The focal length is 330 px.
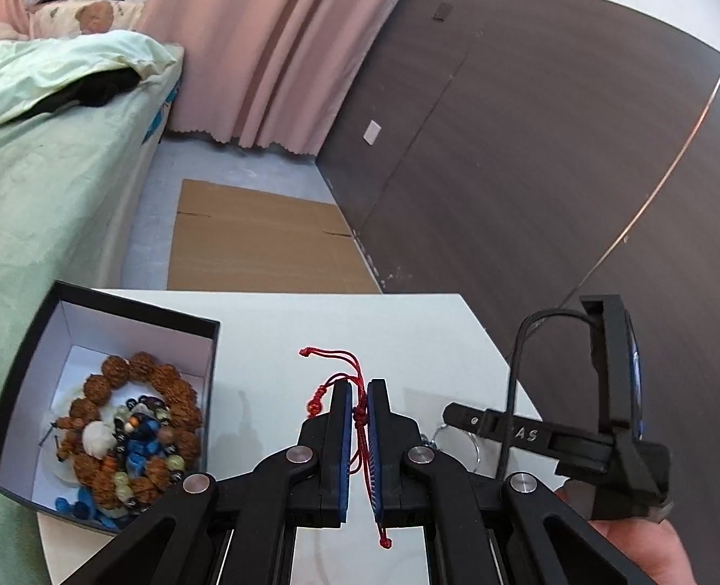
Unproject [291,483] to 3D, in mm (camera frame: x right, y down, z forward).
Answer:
(-16, 44, 67)

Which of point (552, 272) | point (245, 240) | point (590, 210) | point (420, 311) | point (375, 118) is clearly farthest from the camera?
point (375, 118)

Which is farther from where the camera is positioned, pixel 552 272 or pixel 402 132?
pixel 402 132

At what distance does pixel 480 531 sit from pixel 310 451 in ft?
0.151

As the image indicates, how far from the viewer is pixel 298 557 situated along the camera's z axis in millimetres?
140

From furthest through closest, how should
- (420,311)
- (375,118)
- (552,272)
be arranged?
(375,118) > (552,272) > (420,311)

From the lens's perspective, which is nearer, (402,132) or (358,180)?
(402,132)

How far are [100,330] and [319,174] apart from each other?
1578mm

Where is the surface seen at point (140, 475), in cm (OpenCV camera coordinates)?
(-10.1, 8.3, 11.1)

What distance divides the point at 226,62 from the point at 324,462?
5.021 ft

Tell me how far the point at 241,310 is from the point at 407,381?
150 mm

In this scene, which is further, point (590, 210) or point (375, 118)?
point (375, 118)

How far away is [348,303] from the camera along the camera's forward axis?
31.4 centimetres

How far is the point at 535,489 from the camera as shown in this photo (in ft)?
0.188

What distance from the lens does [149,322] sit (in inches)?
5.98

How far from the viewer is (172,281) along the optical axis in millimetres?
766

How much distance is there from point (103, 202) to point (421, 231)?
846 millimetres

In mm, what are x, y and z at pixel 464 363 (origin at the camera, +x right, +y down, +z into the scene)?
(107, 72, 326)

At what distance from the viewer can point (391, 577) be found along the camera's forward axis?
0.148 meters

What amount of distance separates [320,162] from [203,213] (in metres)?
0.800

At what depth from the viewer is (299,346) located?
0.828 feet

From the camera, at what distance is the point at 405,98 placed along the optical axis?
1084 millimetres

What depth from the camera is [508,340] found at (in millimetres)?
715
